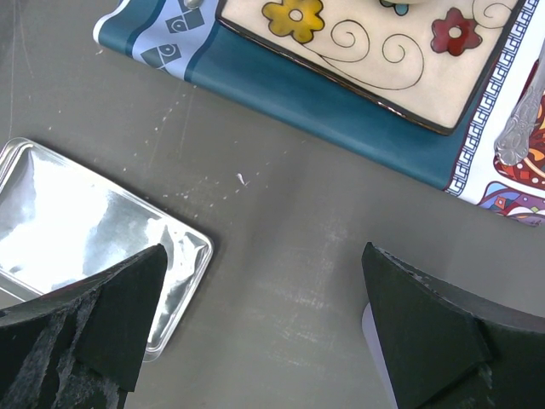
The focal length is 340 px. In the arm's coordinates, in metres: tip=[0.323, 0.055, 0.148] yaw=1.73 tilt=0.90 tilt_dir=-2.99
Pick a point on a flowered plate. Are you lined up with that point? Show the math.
Flowered plate: at (419, 59)
Spot straight below the gripper: (265, 235)
Gap right in the picture ≈ 0.123 m
Gap up in the picture ≈ 0.142 m
Picture right, in the arm's axes = (cos(yaw), sin(yaw)) = (cos(1.73), sin(1.73)) = (-0.159, 0.987)
Picture up, in the arm's axes = (-sin(yaw), cos(yaw)) = (-0.987, -0.159)
Move = gap right × picture right + gap up × picture up = 0.123 × (-0.159, 0.987) + 0.142 × (-0.987, -0.159) = (-0.160, 0.099) m
Target = tip + move = (0.323, 0.055) + (-0.160, 0.099) = (0.163, 0.154) m
Length of the move = √((-0.160)² + 0.099²) = 0.188 m
Lined up (within 0.02 m)? 0.188 ≥ 0.02, so no
